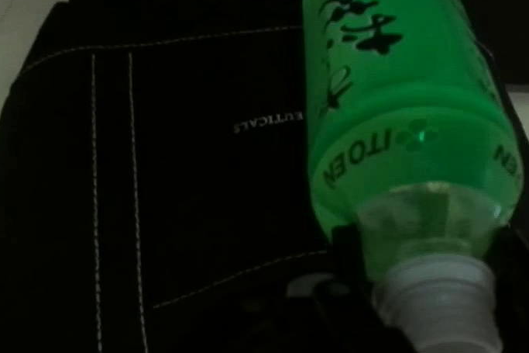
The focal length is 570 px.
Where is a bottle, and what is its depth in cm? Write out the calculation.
Position in the image: (416, 178)
Endpoints: (308, 155), (516, 148)
Size in pixels = √((516 − 308)² + (155 − 148)²) = 208 px
True size ≈ 6.2 cm
Distance from the camera = focal length × true size / size in pixels = 570 × 6.2 / 208 = 17.0 cm
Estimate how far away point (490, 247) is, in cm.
16.0
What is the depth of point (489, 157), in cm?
15.8
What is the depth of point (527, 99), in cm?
67.0
